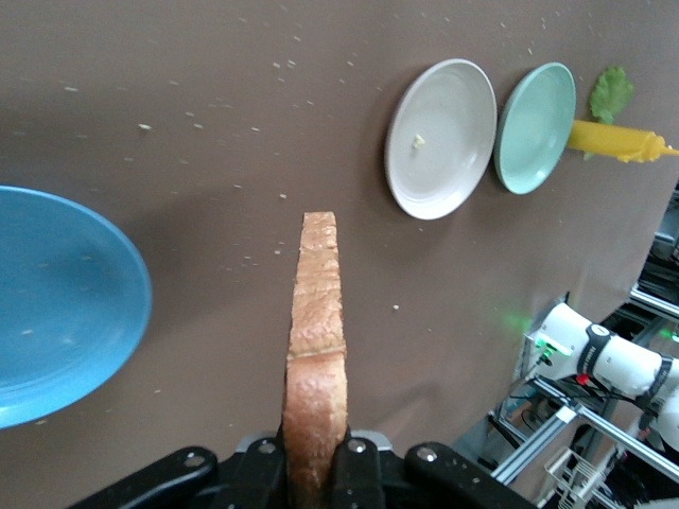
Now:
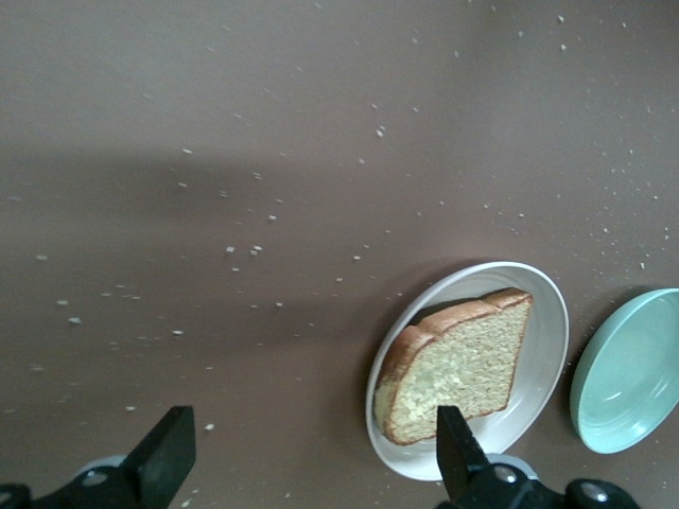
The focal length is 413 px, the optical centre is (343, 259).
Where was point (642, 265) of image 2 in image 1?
[529, 51]
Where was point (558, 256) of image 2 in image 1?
[474, 49]
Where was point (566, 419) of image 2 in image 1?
[493, 176]
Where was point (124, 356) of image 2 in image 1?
[232, 153]
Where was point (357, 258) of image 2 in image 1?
[352, 66]
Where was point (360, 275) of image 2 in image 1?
[355, 78]
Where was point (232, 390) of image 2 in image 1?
[295, 171]
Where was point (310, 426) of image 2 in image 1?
[342, 194]
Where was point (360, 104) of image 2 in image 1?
out of view
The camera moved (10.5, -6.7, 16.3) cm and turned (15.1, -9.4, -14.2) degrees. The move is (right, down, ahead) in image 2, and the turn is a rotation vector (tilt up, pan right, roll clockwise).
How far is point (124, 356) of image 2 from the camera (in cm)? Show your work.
In image 1: (232, 153)
Lens distortion: small
Without the rotation = (232, 153) rotated by (-15.1, 9.4, 14.2) degrees = (319, 250)
Shift in x = 319 - 124 = 195 px
Pixels from centre = 319 - 343 = -24 px
Depth = (focal length * move right - pixels from centre * move ahead) / shift = (413 * 10.5 - (-24) * 16.3) / 195 = (4336.5 - (-391.2)) / 195 = 4727.7 / 195 = 24.2 cm
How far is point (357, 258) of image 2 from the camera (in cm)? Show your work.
In image 1: (352, 66)
Lens distortion: small
Without the rotation = (352, 66) rotated by (-15.1, 9.4, 14.2) degrees = (449, 198)
Shift in x = 449 - 357 = 92 px
Pixels from centre = 449 - 343 = 106 px
Depth = (focal length * move right - pixels from centre * move ahead) / shift = (413 * 10.5 - 106 * 16.3) / 92 = (4336.5 - 1727.8) / 92 = 2608.7 / 92 = 28.4 cm
